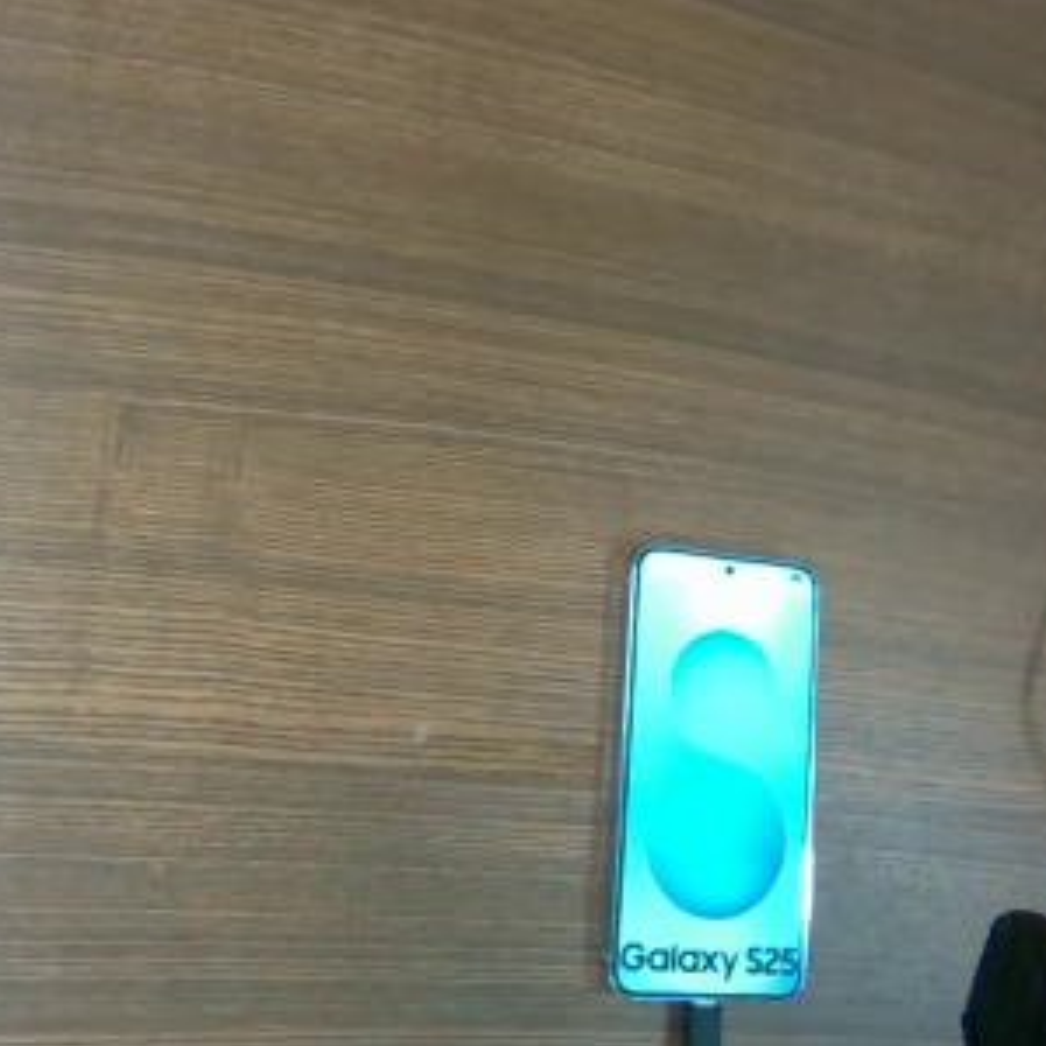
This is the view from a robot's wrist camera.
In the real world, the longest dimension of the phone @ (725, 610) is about 0.15 metres.
